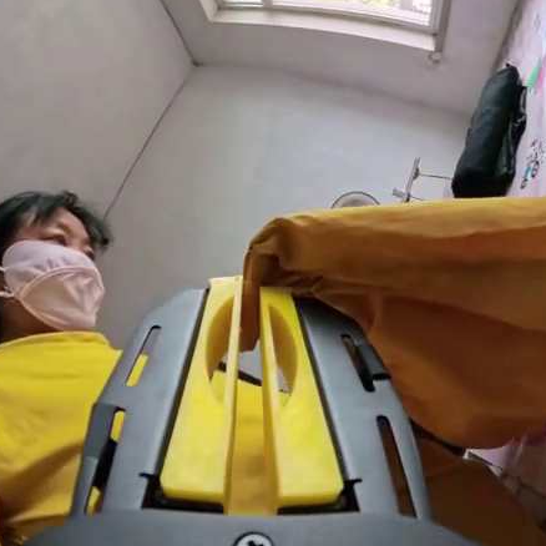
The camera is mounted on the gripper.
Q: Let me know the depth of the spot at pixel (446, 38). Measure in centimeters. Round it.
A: It's roughly 177 cm from the lens.
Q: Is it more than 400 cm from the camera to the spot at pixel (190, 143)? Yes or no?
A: no
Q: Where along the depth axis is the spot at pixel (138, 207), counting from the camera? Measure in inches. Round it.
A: I'd estimate 111 in.
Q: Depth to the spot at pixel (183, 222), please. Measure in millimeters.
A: Its depth is about 2723 mm.
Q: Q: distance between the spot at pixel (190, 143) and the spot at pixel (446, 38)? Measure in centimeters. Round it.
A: Best guess: 215 cm.
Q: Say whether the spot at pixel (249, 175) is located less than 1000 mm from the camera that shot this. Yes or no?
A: no
